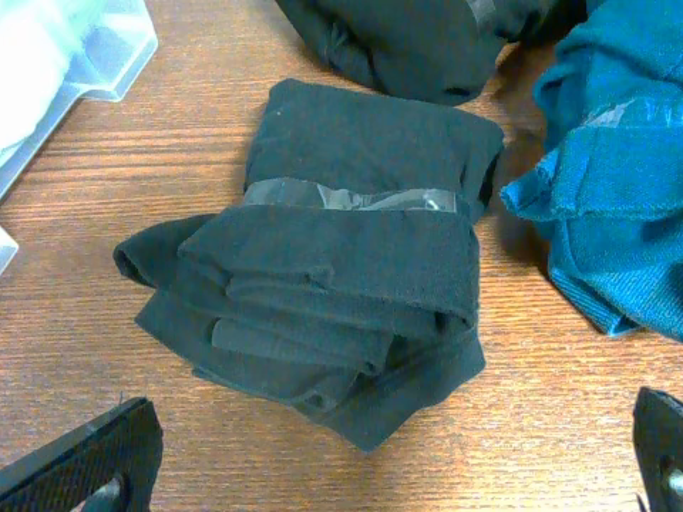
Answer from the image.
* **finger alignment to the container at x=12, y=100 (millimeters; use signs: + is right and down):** (-178, -47)
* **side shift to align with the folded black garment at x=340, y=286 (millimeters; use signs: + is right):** -13
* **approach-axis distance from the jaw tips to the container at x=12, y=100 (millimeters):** 160
